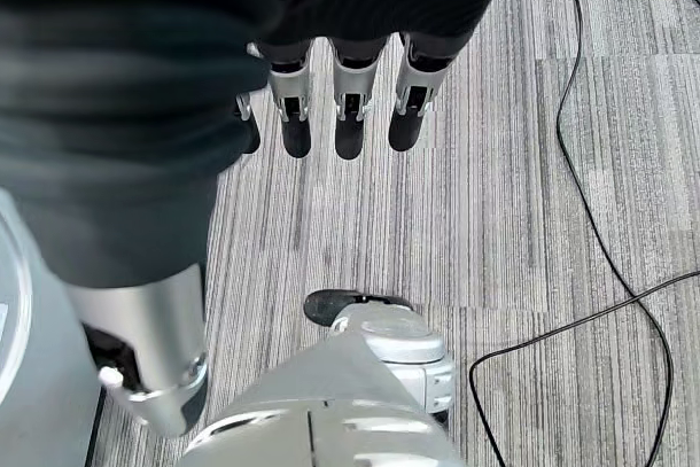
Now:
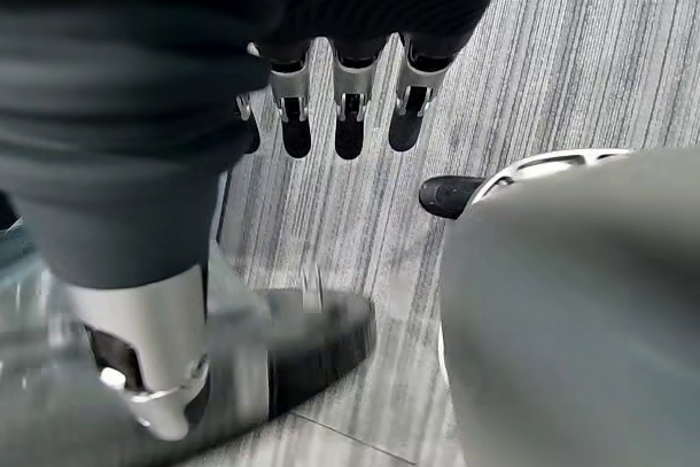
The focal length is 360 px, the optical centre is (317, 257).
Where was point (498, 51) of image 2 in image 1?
[346, 186]
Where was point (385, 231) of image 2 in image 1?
[273, 340]
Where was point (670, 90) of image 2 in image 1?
[475, 208]
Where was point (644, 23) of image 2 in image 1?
[447, 161]
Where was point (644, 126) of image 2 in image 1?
[461, 236]
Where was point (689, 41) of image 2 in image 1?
[482, 171]
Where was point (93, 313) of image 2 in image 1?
on the gripper
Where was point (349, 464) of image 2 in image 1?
out of view
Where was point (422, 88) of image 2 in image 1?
on the gripper
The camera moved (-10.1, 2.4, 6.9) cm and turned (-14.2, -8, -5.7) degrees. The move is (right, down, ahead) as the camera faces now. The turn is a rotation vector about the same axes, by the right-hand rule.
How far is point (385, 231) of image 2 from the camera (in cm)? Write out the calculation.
Match in image 1: (273, 340)
Lens distortion: small
With the camera's turn undone = (273, 340) rotated by (14.2, 8, 5.7) degrees = (321, 247)
Disparity in x = 321 - 385 = -64 px
Pixels from centre = 321 - 317 = 4 px
Depth = (focal length * move right - pixels from centre * move ahead) / disparity = (360 * (-10.1) - 4 * 6.9) / (-64) = (-3636 - 27.6) / (-64) = -3663.6 / (-64) = 57.2 cm
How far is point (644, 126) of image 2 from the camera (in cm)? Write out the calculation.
Match in image 1: (461, 236)
Lens distortion: small
With the camera's turn undone = (461, 236) rotated by (14.2, 8, 5.7) degrees = (538, 157)
Disparity in x = 538 - 644 = -106 px
Pixels from centre = 538 - 317 = 221 px
Depth = (focal length * move right - pixels from centre * move ahead) / disparity = (360 * (-10.1) - 221 * 6.9) / (-106) = (-3636 - 1524.9) / (-106) = -5160.9 / (-106) = 48.7 cm
